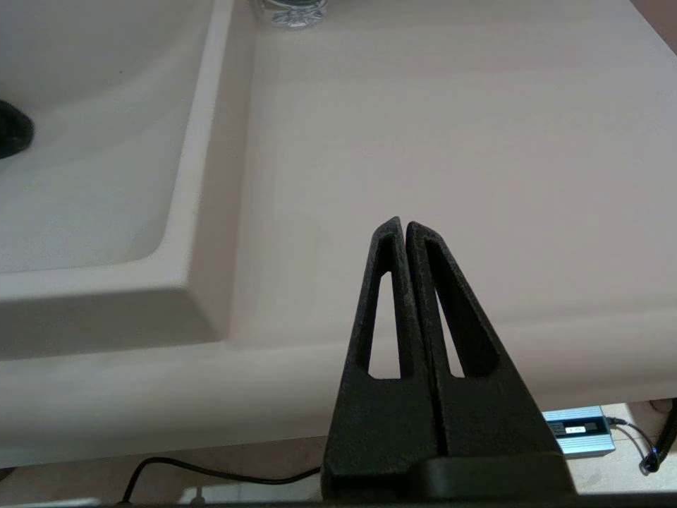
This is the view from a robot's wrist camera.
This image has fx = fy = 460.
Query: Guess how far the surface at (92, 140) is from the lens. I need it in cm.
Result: 42.0 cm
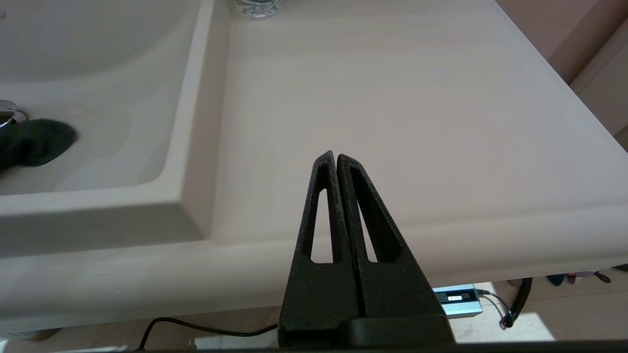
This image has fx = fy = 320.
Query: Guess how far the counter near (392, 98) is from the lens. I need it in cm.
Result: 34.9 cm
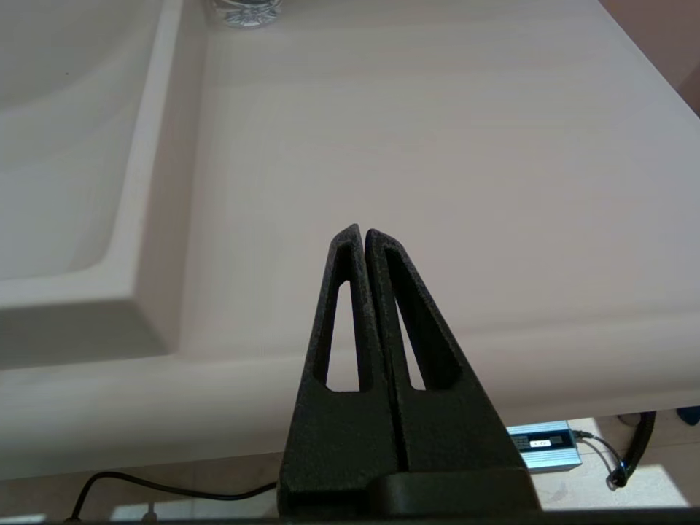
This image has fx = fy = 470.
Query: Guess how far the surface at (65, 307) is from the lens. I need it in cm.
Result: 18.2 cm
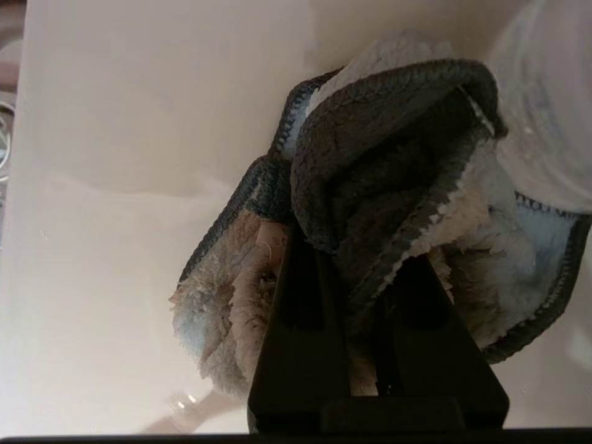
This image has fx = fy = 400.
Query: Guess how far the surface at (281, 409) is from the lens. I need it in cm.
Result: 6.7 cm
